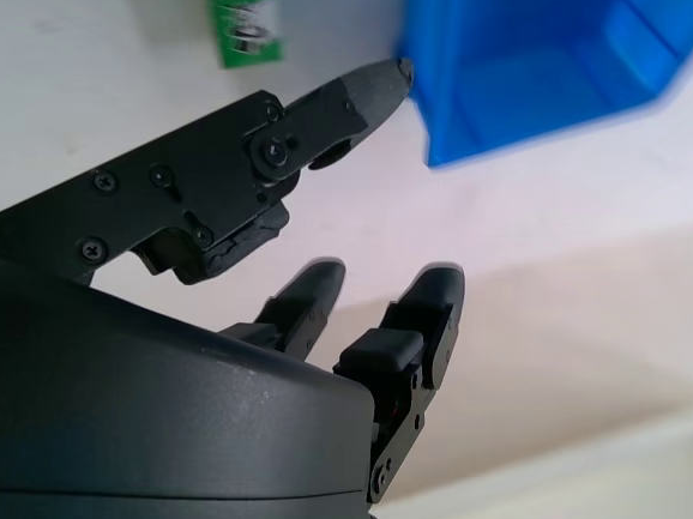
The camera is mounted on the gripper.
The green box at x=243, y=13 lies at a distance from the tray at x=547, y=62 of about 21.4 cm.
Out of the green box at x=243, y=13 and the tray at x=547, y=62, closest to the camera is the green box.
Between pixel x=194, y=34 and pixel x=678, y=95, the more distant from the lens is pixel x=678, y=95.
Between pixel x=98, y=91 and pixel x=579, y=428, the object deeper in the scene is pixel x=579, y=428.
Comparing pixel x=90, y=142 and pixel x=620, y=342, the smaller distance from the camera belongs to pixel x=90, y=142.
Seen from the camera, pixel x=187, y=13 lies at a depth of 25.2 cm.
